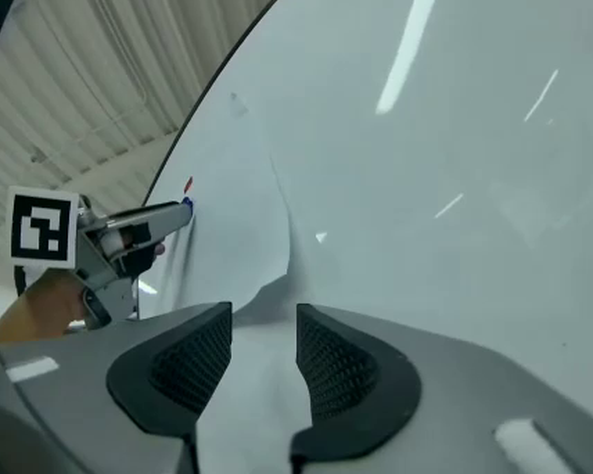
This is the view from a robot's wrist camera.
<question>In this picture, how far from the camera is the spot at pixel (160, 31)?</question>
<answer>About 71.3 cm from the camera.</answer>
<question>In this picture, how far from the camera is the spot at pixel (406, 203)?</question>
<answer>About 9.2 cm from the camera.</answer>
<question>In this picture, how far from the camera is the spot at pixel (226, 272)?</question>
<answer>About 17.4 cm from the camera.</answer>
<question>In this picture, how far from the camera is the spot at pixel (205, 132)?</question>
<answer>About 24.6 cm from the camera.</answer>
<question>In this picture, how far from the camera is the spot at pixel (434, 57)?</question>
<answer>About 7.9 cm from the camera.</answer>
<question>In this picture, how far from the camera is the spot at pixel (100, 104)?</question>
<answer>About 90.0 cm from the camera.</answer>
